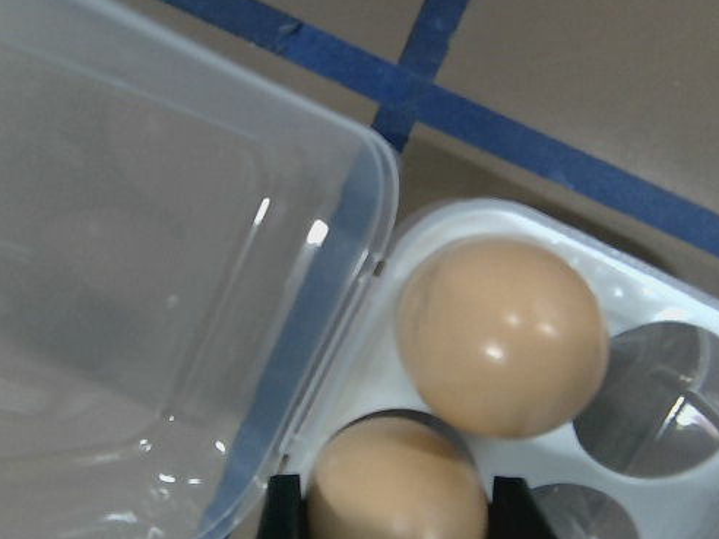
**Could you check which is nearer to the camera, the surface at (488,9) or the surface at (488,323)?**
The surface at (488,323).

**Could you check which is nearer to the camera, the surface at (114,329) or the surface at (586,310)?**
The surface at (586,310).

**Could you check which is nearer to the camera, the surface at (503,281) or the surface at (65,159)?**
The surface at (503,281).

**Could you check which is nearer to the camera, the brown egg at (396,510) or the surface at (338,89)?**
The brown egg at (396,510).

